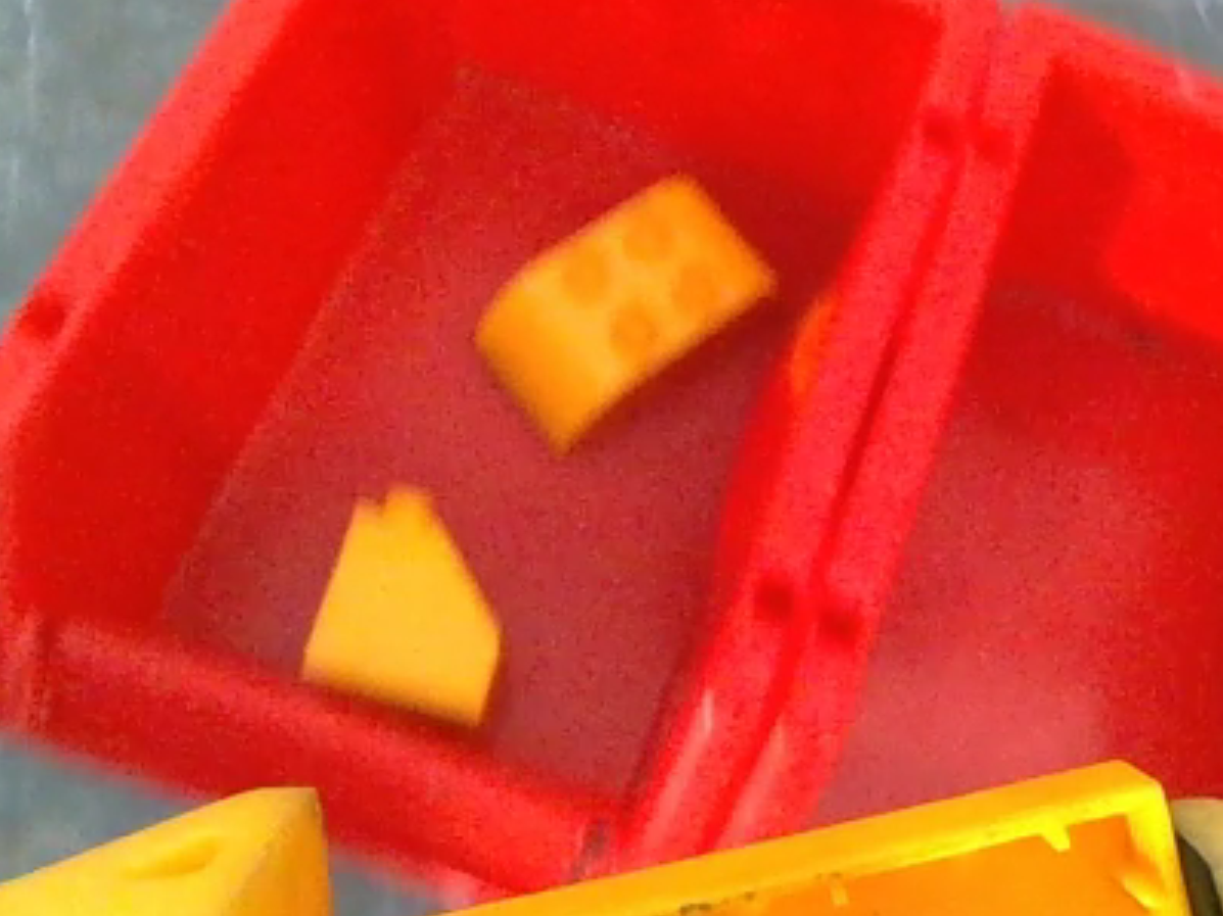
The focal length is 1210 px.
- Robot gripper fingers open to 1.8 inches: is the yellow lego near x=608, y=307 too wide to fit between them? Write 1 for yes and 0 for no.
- 0
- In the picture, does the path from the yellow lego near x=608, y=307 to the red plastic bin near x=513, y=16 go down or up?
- up
